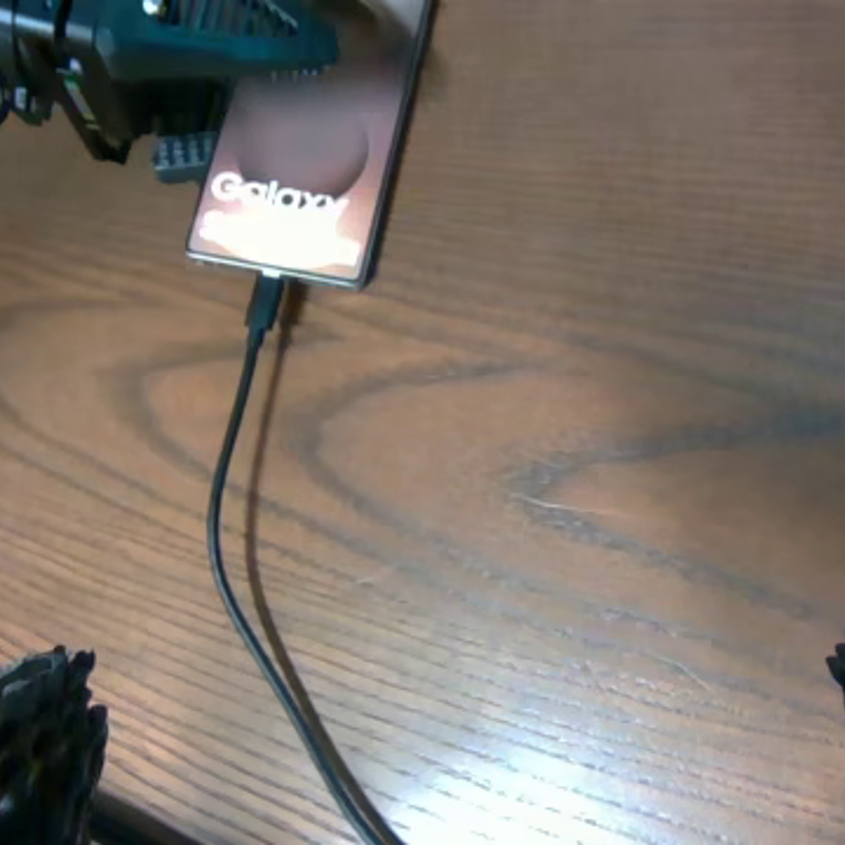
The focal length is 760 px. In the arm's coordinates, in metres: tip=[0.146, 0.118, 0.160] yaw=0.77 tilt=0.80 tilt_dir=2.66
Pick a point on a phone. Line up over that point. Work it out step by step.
Phone: at (289, 219)
Where the gripper would land: (601, 684)
Gap right in the image ~ -0.120 m
Gap up in the image ~ 0.189 m
Image right, in the arm's axes = (cos(yaw), sin(yaw)) = (cos(0.77), sin(0.77)) = (0.718, 0.696)
Image up, in the arm's axes = (-sin(yaw), cos(yaw)) = (-0.696, 0.718)
Move = gap right * image right + gap up * image up = -0.120 * (0.718, 0.696) + 0.189 * (-0.696, 0.718) = (-0.218, 0.052) m
Goal = tip + move = (0.146, 0.118) + (-0.218, 0.052) = (-0.072, 0.170) m
Length of the move = sqrt((-0.218)**2 + 0.052**2) = 0.224 m
Lined up before the move (within 0.02 m)? 0.224 >= 0.02, so no
